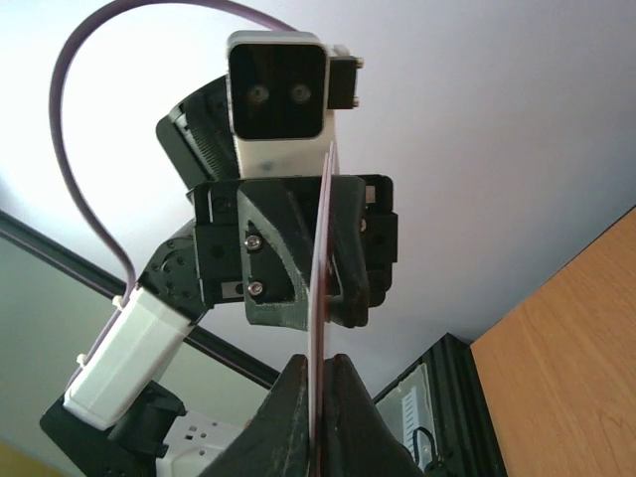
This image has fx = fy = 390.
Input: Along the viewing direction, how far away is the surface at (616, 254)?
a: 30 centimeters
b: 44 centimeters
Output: b
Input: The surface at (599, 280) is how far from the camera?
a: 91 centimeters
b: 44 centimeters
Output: b
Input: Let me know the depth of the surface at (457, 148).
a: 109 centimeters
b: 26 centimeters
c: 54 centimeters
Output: c
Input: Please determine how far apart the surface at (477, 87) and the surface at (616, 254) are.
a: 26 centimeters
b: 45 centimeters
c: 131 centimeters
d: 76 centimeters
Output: a
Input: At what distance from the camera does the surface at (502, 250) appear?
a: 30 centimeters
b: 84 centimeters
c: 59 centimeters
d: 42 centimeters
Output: c
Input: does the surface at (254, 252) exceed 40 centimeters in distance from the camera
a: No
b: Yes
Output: a
